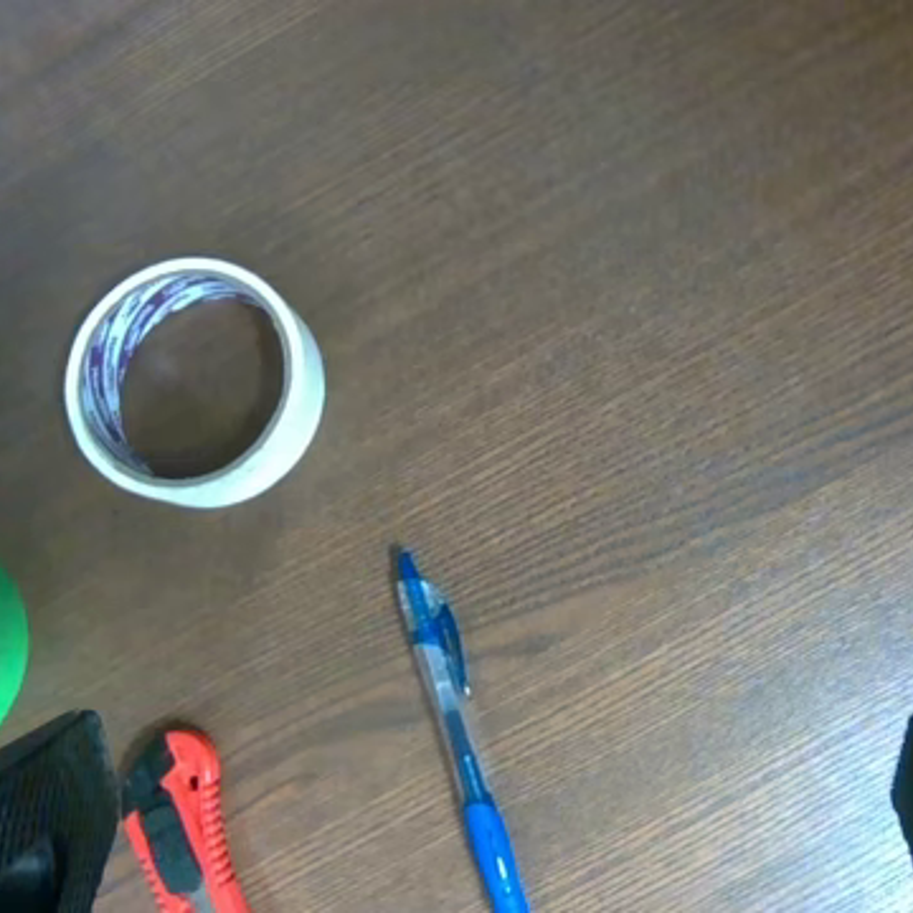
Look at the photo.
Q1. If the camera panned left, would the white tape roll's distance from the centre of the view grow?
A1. no

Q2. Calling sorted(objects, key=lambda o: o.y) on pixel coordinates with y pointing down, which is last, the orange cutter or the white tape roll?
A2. the orange cutter

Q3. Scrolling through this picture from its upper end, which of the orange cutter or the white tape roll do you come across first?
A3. the white tape roll

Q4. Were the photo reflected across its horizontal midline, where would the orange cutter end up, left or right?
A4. left

